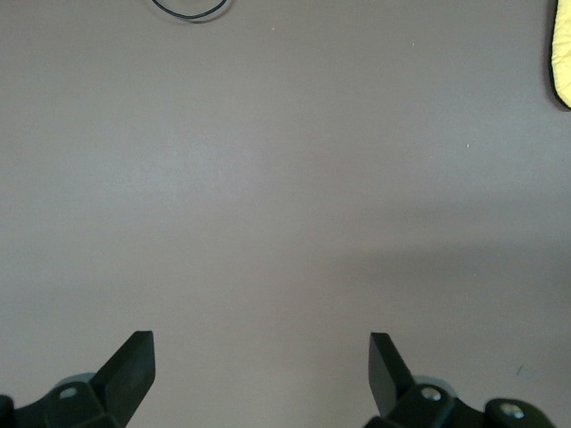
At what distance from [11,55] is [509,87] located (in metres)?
0.795

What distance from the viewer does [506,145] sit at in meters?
0.567

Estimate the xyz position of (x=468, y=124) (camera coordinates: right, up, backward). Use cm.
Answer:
(28.5, 14.0, -56.7)

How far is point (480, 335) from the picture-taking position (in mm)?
590

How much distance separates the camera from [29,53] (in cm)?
59.1

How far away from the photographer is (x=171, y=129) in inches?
23.17

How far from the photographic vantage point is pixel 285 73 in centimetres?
57.4

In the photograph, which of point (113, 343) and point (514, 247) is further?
point (113, 343)

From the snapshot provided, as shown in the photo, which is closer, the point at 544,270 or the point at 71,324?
the point at 544,270

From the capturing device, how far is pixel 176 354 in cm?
61.6

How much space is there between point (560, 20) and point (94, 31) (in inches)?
28.06

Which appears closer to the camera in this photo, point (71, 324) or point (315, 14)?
point (315, 14)

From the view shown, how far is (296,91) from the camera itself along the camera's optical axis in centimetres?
57.5

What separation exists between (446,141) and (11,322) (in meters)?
0.788

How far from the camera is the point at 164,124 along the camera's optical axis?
1.931 ft

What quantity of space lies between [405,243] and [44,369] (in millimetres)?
654

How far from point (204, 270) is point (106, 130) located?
0.280 m

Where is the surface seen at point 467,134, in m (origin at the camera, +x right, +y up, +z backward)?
(0.285, 0.124, -0.568)

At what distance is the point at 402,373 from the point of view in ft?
0.382

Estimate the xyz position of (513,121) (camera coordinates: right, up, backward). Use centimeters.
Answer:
(35.3, 14.3, -56.4)

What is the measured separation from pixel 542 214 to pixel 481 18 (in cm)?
31.8
